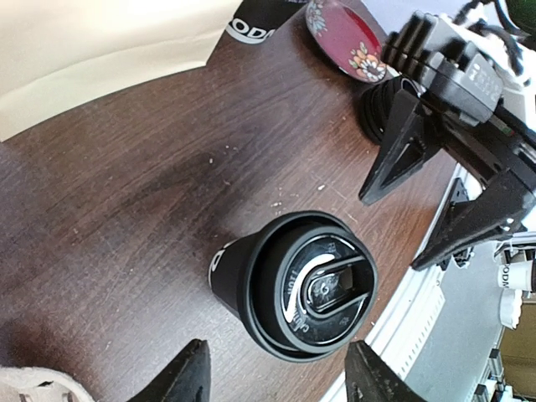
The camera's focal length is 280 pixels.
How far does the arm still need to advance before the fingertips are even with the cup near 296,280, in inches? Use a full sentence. Measured along the approach axis, the fingertips are short of the cup near 296,280 by 1.8in.
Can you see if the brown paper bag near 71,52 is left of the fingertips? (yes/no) yes
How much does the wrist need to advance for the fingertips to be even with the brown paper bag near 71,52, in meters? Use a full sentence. Along where the gripper points, the separation between its tips and the brown paper bag near 71,52 is 0.095m.
